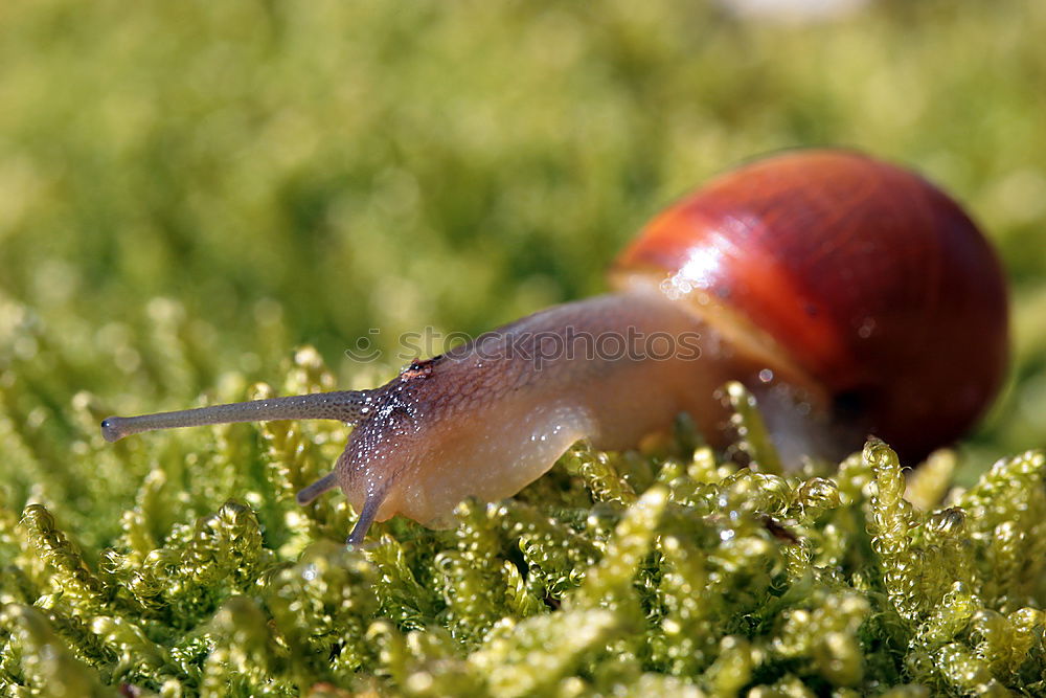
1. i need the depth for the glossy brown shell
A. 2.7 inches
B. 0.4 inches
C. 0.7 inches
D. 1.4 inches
A
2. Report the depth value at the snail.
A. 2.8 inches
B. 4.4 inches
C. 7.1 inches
A
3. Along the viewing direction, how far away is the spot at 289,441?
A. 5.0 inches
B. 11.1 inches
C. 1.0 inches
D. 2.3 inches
D
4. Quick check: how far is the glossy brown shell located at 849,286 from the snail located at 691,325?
0.3 inches
